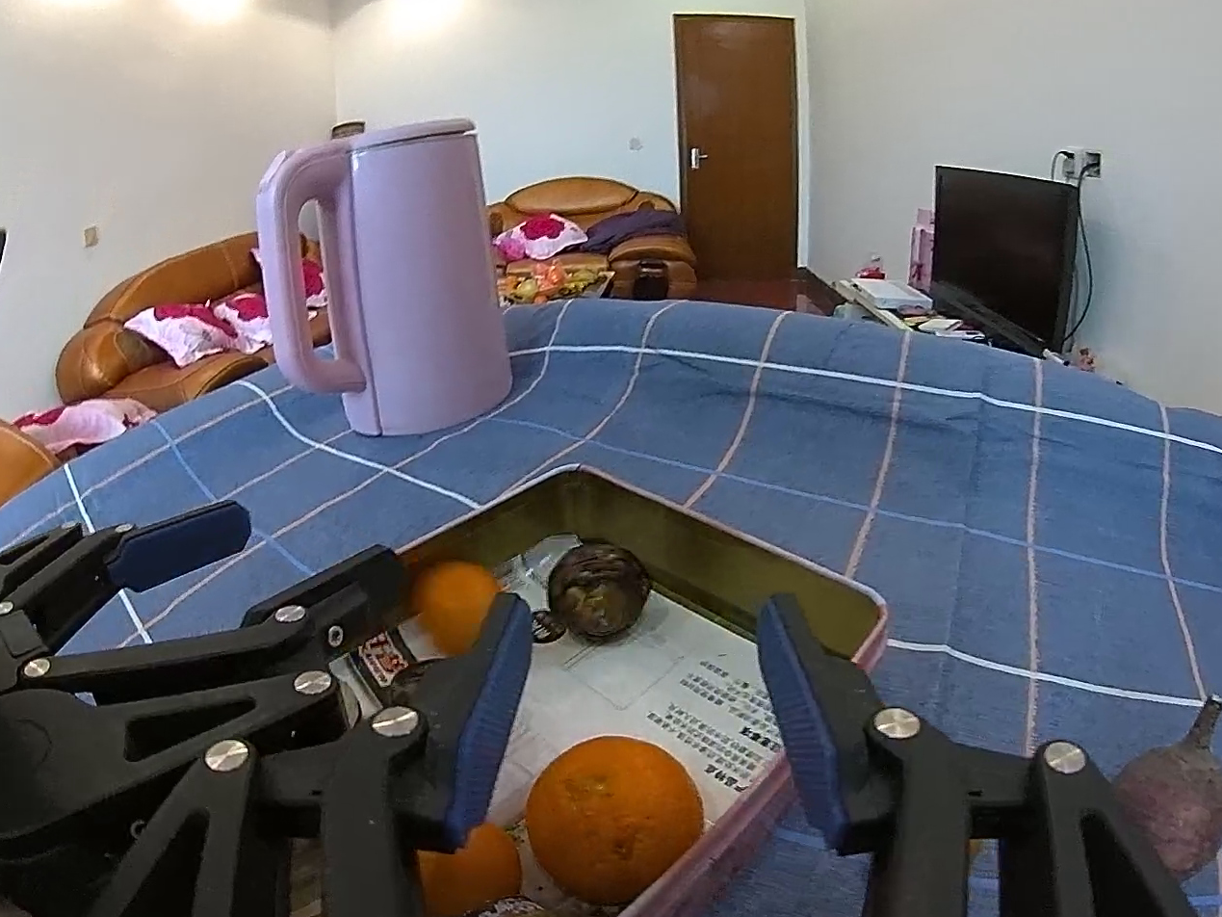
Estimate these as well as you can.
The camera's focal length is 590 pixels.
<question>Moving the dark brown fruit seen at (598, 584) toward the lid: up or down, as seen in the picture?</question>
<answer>up</answer>
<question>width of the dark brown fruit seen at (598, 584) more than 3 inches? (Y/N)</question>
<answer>N</answer>
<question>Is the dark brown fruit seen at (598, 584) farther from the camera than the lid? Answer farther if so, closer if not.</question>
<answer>closer</answer>
